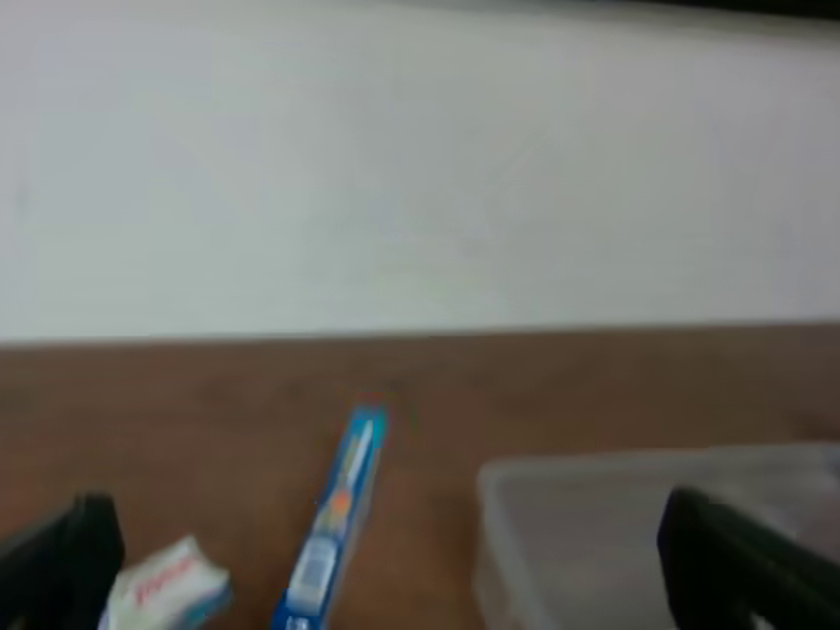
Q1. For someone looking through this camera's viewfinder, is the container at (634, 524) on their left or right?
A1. right

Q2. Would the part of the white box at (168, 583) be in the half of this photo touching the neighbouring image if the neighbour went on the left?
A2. yes

